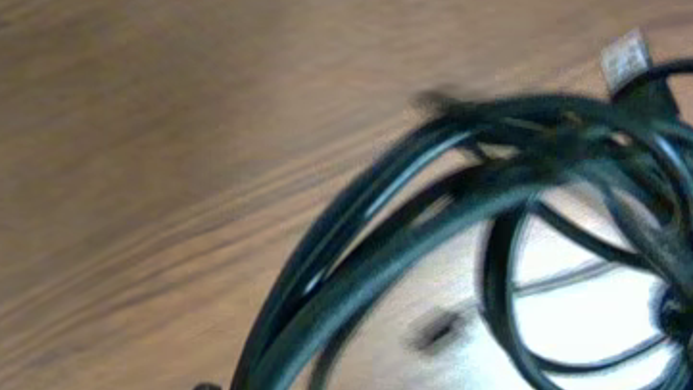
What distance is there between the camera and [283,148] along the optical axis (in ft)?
1.184

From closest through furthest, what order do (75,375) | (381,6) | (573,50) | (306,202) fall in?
(75,375), (306,202), (381,6), (573,50)

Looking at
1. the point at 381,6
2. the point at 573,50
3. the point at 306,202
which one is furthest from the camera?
the point at 573,50

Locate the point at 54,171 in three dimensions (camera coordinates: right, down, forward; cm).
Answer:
(-15.7, -1.3, 31.8)

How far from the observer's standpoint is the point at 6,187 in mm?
309

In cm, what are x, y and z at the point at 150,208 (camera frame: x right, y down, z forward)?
(-10.8, 0.7, 33.2)

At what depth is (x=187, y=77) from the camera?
348 mm

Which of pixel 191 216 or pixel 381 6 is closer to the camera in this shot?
pixel 191 216

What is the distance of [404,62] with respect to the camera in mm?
393

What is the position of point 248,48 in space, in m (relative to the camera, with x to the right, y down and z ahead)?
(-0.058, -0.086, 0.362)

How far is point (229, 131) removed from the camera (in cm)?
35.2

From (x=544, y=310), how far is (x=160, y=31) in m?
0.284

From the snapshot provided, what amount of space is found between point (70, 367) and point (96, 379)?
0.015 m

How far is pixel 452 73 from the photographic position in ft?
1.321

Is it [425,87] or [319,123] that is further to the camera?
[425,87]

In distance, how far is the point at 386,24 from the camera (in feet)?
1.290

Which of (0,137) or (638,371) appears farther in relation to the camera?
(638,371)

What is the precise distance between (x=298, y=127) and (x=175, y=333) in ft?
0.446

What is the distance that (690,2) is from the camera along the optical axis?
0.470 m

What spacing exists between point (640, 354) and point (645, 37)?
0.688ft

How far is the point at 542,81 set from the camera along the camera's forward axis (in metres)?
0.423

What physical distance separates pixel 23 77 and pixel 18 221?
0.079 metres
